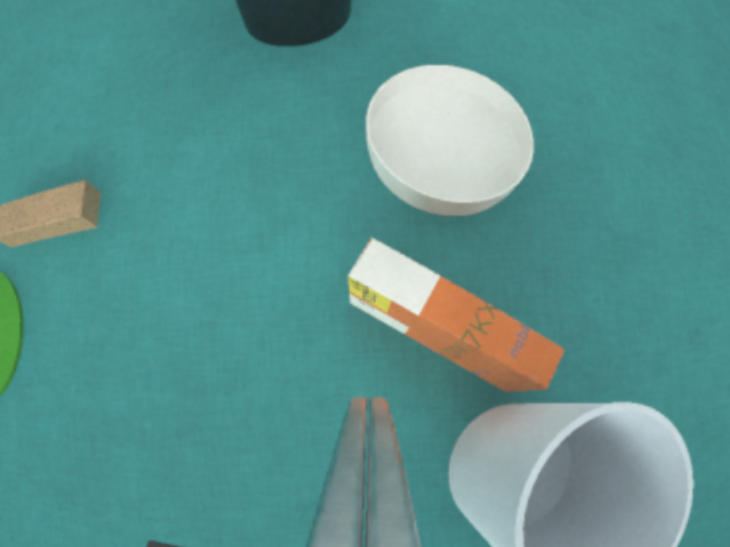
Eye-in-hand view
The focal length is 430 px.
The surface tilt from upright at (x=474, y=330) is 90°.
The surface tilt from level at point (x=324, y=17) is 87°.
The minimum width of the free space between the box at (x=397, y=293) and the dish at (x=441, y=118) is 4.6 cm.
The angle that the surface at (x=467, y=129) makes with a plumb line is 90°.
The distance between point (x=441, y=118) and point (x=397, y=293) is 13.9 cm.
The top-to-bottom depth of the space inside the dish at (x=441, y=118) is 1.7 cm.
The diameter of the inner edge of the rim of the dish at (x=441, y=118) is 9.7 cm.
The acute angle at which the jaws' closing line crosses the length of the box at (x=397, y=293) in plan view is 29°.
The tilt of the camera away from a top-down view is 16°.
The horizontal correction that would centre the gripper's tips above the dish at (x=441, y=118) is 15.9 cm.
